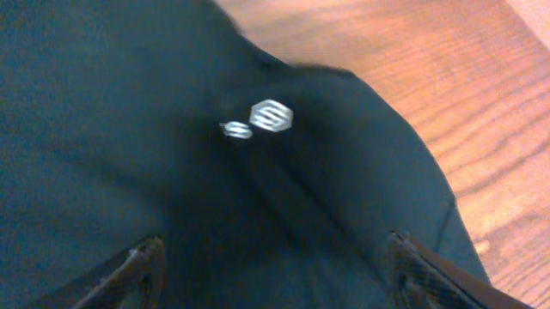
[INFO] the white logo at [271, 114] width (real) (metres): 0.025
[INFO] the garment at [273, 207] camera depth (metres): 0.158
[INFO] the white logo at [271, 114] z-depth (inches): 6.6
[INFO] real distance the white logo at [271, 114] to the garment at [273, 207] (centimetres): 5.5
